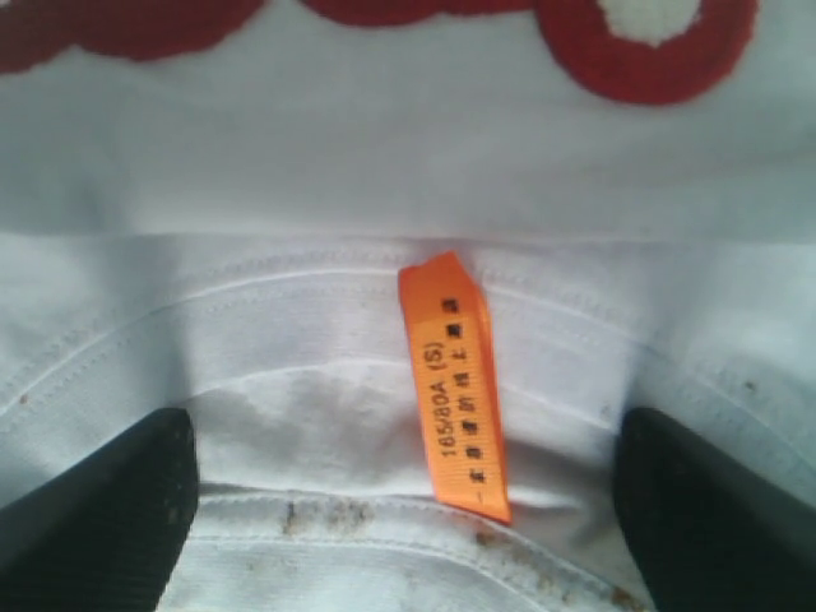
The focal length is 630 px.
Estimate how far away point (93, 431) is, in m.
0.12
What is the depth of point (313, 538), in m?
0.12
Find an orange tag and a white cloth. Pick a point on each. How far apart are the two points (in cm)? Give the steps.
Orange tag: at (446, 313), depth ≈ 10.4 cm
White cloth: at (273, 337), depth ≈ 11.7 cm
Offset in the image plane ≈ 3.2 cm
Depth offset = 11.7 - 10.4 = 1.3 cm
Straight-line distance = sqrt(offset in the image plane^2 + depth offset^2) = sqrt(3.2^2 + 1.3^2) = 3.5 cm
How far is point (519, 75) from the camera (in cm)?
10.6
